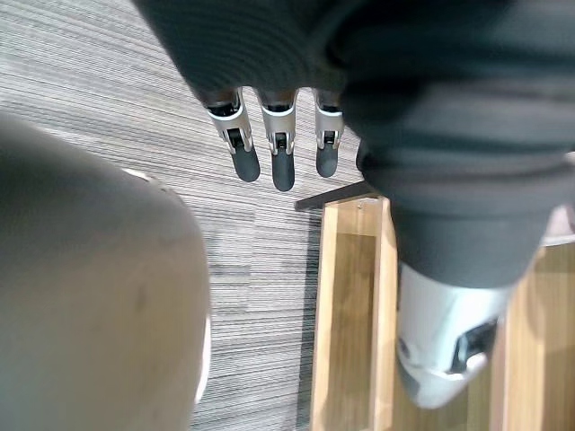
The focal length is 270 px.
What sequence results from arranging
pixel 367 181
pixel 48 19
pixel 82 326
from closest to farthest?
pixel 367 181 → pixel 82 326 → pixel 48 19

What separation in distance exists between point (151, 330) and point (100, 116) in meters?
0.49

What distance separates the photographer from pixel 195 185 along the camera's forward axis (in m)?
0.54

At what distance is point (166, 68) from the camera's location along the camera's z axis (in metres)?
0.52

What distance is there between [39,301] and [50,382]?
2.5 centimetres

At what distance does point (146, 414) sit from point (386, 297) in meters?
0.36

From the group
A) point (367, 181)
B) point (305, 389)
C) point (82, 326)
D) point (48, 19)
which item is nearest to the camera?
point (367, 181)

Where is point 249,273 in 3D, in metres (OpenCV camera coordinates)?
(-0.098, 0.107, 0.587)

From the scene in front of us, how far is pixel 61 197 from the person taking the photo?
0.330 ft

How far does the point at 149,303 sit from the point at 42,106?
1.643 ft

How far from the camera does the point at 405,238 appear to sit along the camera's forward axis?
0.07m

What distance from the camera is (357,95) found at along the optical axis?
55 millimetres

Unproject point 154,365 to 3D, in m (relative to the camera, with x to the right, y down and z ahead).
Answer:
(-0.067, 0.068, 0.129)

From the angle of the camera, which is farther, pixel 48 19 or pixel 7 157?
pixel 48 19

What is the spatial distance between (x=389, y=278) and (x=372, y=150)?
390 millimetres

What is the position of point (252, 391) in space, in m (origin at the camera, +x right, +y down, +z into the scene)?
(-0.091, 0.357, 0.580)

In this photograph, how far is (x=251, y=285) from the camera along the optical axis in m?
0.59

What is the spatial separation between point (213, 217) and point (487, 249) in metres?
0.54

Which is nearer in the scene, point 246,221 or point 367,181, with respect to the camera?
point 367,181

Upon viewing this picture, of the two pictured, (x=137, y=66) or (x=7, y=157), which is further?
(x=137, y=66)

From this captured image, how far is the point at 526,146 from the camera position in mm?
46

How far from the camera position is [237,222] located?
22.77 inches

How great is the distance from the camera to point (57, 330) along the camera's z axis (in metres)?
0.09
